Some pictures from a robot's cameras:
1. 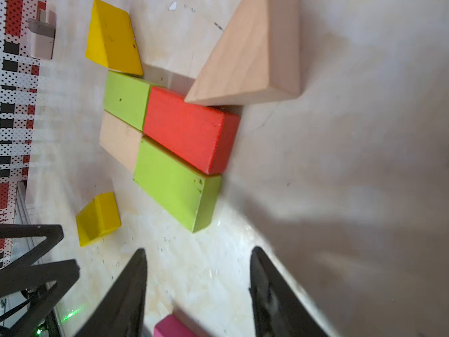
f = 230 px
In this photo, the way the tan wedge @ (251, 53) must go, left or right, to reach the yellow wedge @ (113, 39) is left.
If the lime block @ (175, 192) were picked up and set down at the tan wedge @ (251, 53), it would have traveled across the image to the right.
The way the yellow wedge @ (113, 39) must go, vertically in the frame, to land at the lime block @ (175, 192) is down.
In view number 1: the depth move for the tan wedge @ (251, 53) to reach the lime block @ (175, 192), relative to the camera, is farther
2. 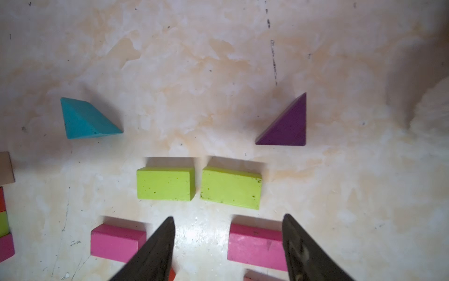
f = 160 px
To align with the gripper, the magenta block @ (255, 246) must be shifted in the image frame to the left.
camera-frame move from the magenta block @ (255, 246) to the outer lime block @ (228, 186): 3 cm left, 5 cm up and 0 cm forward
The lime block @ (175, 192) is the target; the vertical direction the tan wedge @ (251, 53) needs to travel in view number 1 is down.
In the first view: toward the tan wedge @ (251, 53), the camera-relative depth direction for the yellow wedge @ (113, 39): closer
